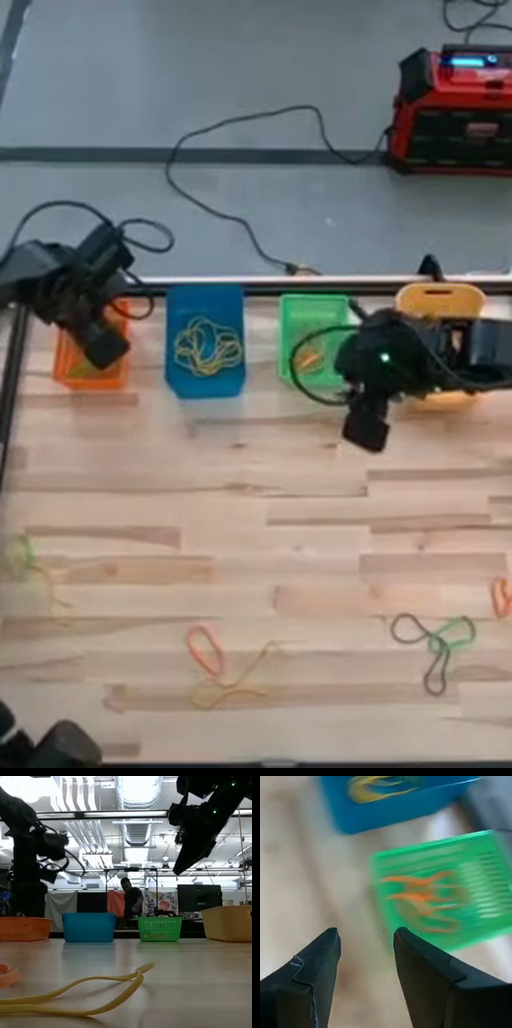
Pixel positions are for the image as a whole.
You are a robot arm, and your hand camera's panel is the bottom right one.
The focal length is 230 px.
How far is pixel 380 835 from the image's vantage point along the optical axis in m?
0.306

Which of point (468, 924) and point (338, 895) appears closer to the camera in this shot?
point (338, 895)

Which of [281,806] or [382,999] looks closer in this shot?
[382,999]

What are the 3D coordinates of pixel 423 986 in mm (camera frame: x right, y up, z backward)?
(12, -28, -78)

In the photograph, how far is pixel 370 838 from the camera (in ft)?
0.984

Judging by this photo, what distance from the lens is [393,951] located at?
26.5cm

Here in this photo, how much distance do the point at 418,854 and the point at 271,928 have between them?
0.180 m

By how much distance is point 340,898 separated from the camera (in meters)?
0.265

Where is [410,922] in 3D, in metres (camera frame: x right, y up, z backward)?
(0.028, -0.023, -0.278)

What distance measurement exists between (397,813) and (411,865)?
0.231 ft

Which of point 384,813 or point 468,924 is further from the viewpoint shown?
point 468,924

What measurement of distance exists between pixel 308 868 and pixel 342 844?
0.180ft

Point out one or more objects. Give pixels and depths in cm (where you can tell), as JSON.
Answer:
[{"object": "blue basket", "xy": [391, 796]}, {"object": "green basket", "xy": [455, 891], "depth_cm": 30.4}]

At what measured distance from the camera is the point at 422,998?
0.262ft

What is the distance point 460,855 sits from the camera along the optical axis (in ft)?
0.995

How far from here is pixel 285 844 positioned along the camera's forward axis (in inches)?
10.35

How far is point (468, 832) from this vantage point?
0.348 m
